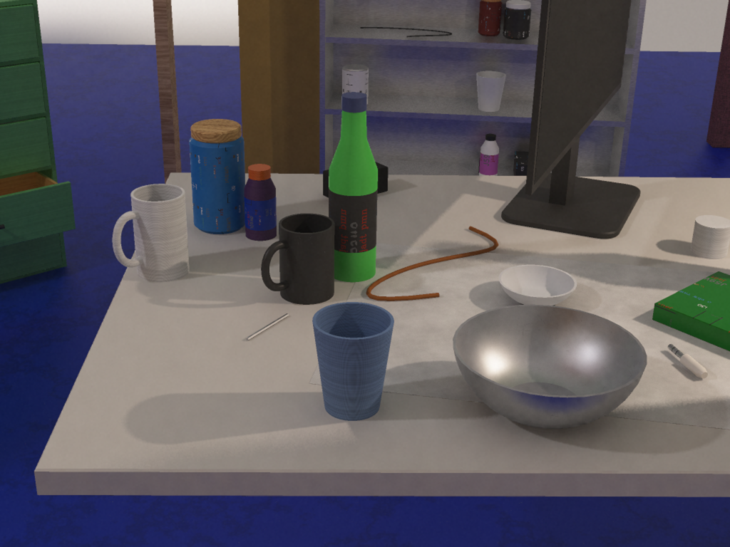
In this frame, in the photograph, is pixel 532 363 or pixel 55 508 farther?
pixel 55 508

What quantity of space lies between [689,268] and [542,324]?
35.4 cm

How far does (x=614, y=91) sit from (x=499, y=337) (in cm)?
75.6

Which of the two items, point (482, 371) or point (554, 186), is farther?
point (554, 186)

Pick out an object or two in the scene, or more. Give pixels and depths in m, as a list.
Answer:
- monitor (564, 113): 1.371 m
- cylinder (711, 237): 1.385 m

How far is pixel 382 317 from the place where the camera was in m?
1.030

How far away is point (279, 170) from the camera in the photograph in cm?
330.2

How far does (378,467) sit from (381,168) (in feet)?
2.363

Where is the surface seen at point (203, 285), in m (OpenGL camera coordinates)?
(-0.200, -0.015, -1.295)

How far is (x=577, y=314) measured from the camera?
1.101 meters

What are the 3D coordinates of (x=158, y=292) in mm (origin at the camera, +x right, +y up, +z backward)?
(-251, -23, -1277)

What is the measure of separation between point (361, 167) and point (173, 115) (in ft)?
5.008

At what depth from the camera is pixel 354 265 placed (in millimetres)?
1302

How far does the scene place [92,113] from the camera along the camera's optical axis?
436.5cm

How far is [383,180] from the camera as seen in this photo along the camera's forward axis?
1599 mm

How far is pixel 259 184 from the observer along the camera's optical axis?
1.399 metres

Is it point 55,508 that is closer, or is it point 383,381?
point 383,381

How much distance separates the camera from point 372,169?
126.5 centimetres
